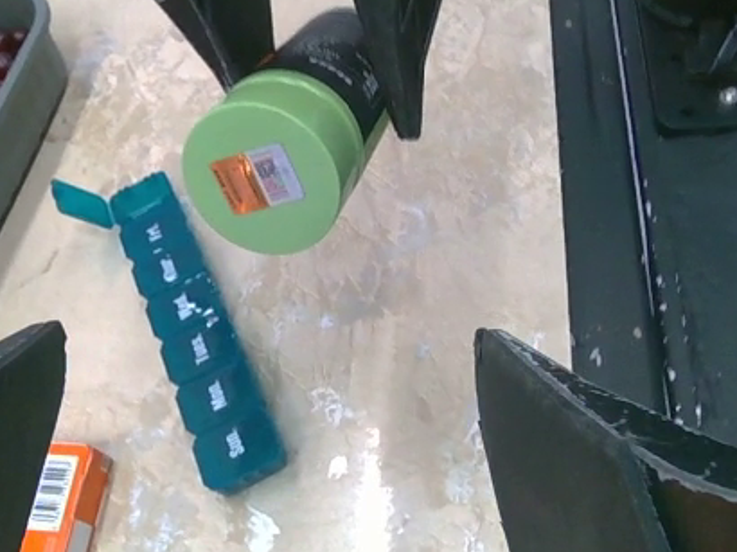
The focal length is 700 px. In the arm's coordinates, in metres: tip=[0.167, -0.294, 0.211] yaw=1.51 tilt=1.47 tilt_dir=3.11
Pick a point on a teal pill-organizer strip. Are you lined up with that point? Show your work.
Teal pill-organizer strip: at (220, 400)
Going straight down, the gripper lands at: (421, 544)
Gap right in the picture ≈ -0.087 m
Gap up in the picture ≈ 0.067 m
Picture right, in the arm's axes = (cos(yaw), sin(yaw)) = (cos(1.51), sin(1.51)) = (0.061, 0.998)
Picture up, in the arm's axes = (-sin(yaw), cos(yaw)) = (-0.998, 0.061)
Move = gap right × picture right + gap up × picture up = -0.087 × (0.061, 0.998) + 0.067 × (-0.998, 0.061) = (-0.072, -0.083) m
Target = tip + move = (0.167, -0.294) + (-0.072, -0.083) = (0.095, -0.377) m
Distance to move = √((-0.072)² + (-0.083)²) = 0.110 m
Lined up (within 0.02 m)? 0.110 ≥ 0.02, so no
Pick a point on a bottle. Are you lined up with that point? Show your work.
Bottle: at (277, 157)
Going straight down, the gripper lands at: (421, 544)
Gap right in the picture ≈ -0.003 m
Gap up in the picture ≈ 0.065 m
Picture right, in the arm's axes = (cos(yaw), sin(yaw)) = (cos(1.51), sin(1.51)) = (0.061, 0.998)
Picture up, in the arm's axes = (-sin(yaw), cos(yaw)) = (-0.998, 0.061)
Move = gap right × picture right + gap up × picture up = -0.003 × (0.061, 0.998) + 0.065 × (-0.998, 0.061) = (-0.065, 0.001) m
Target = tip + move = (0.167, -0.294) + (-0.065, 0.001) = (0.102, -0.293) m
Distance to move = √((-0.065)² + 0.001²) = 0.065 m
Lined up (within 0.02 m)? 0.065 ≥ 0.02, so no
